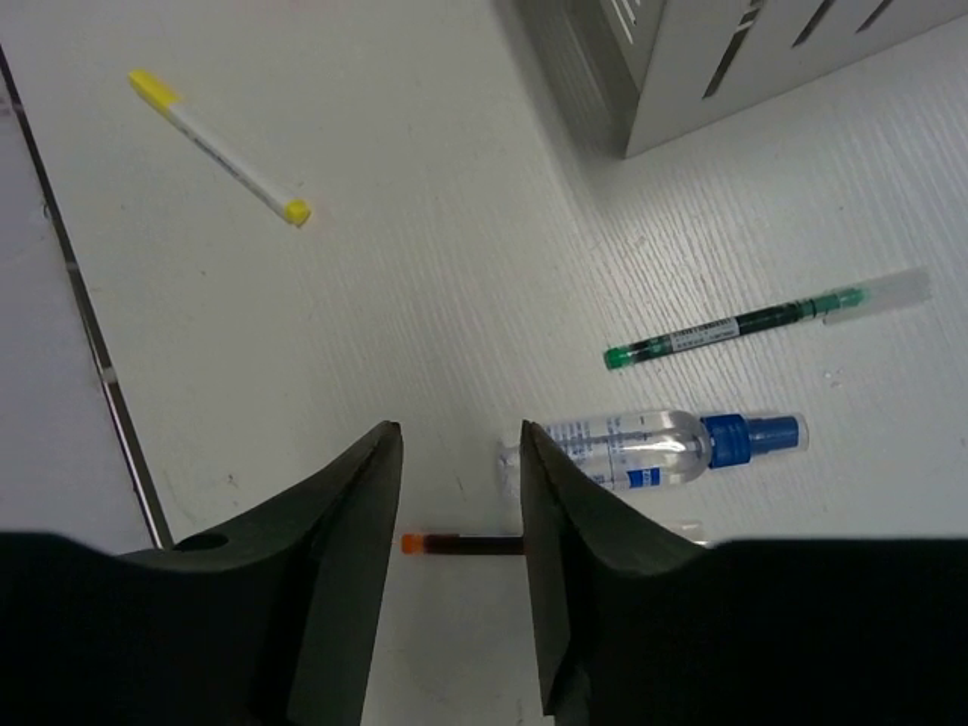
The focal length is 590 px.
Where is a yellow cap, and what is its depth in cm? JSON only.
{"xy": [148, 86], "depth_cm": 30.8}
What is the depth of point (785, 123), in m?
0.268
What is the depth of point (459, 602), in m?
0.288
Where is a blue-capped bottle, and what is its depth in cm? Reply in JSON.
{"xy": [646, 449], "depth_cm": 25.4}
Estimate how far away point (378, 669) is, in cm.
29.4
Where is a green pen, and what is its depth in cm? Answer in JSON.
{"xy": [905, 288], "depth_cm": 25.4}
